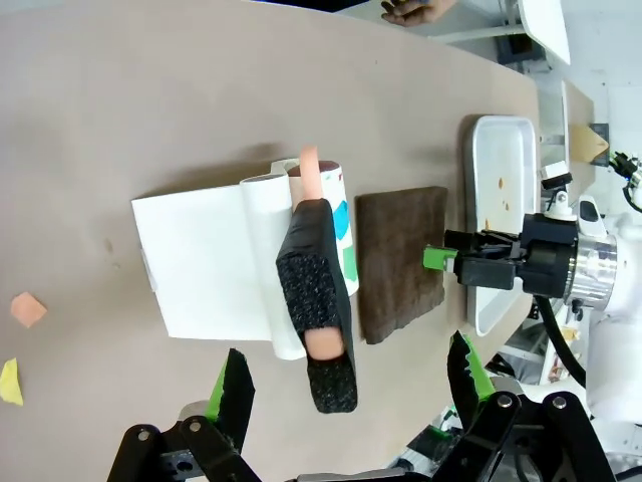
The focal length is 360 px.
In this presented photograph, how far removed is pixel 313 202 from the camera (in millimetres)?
194

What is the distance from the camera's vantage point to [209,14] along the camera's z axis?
219 mm

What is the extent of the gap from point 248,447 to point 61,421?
0.180 metres

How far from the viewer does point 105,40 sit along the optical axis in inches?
6.92

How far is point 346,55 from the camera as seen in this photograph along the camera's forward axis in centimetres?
31.5

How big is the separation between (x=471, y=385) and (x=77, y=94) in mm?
260

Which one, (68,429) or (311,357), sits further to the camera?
(68,429)

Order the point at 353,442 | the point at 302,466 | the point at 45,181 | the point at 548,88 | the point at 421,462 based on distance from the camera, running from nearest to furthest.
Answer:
1. the point at 45,181
2. the point at 302,466
3. the point at 353,442
4. the point at 421,462
5. the point at 548,88

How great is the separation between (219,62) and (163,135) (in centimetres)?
7.1

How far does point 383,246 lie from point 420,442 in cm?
66.7

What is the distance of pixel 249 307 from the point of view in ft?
0.724

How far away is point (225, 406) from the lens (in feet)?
0.360

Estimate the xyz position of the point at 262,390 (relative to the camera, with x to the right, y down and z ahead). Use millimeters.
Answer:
(-61, 120, 316)

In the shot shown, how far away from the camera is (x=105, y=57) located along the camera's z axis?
0.589 feet

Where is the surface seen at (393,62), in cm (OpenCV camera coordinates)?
(7.3, -22.0, 36.1)

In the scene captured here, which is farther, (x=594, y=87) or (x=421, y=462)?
(x=594, y=87)

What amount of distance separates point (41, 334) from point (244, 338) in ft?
0.466

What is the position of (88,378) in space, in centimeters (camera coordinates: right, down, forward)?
(-16.9, 8.4, 20.8)

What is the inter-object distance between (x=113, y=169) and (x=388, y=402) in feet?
1.405

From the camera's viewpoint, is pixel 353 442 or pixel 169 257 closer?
pixel 169 257

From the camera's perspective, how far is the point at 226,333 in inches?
9.18

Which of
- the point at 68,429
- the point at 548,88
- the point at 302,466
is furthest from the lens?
the point at 548,88

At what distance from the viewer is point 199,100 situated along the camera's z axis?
0.762 feet
